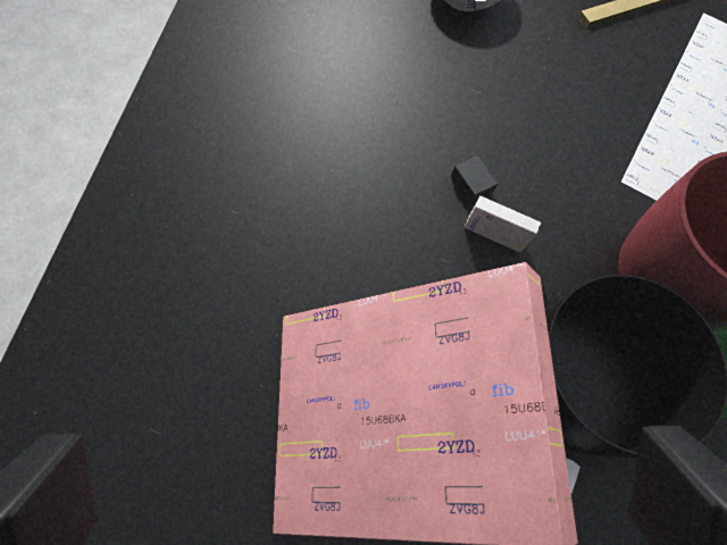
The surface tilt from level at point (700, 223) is 80 degrees.
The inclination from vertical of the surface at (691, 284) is 2 degrees.
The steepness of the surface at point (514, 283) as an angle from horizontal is 38 degrees.
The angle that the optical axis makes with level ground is 68 degrees.
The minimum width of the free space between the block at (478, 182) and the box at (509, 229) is 1.5 cm.
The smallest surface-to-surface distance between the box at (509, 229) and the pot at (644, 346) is 6.6 cm.
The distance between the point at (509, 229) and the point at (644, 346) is 16.4 cm.
